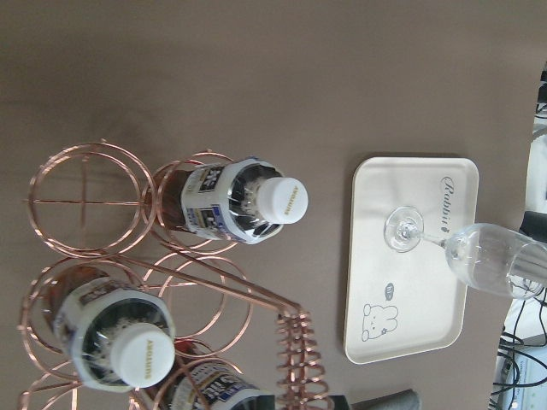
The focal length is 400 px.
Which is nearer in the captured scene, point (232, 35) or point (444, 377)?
point (232, 35)

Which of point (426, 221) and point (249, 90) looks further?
point (426, 221)

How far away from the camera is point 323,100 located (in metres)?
0.507

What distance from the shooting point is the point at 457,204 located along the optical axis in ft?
2.015

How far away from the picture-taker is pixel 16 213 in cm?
40.8

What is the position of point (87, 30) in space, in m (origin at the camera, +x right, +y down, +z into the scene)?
(-0.189, -0.180, 0.402)

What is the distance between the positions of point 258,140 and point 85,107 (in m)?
0.193

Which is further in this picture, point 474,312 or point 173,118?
point 474,312

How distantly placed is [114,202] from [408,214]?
398 mm

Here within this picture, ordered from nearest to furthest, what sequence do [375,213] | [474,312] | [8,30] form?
[8,30], [375,213], [474,312]

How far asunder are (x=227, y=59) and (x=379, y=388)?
534 millimetres

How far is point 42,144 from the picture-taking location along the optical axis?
40.6cm

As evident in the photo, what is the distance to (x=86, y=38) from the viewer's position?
403mm

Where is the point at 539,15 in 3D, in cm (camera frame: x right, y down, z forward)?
(41.1, -29.6, 60.9)

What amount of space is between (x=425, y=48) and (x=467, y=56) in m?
0.078

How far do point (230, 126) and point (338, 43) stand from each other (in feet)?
0.577

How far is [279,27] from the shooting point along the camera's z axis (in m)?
0.472

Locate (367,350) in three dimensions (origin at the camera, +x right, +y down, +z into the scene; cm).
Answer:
(14.1, 21.7, 60.1)

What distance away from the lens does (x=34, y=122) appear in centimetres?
40.0

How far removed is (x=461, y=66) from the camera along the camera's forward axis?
22.60 inches

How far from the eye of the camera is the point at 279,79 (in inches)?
19.00

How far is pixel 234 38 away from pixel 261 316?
348 millimetres

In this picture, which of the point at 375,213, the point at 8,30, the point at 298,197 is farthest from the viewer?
the point at 375,213
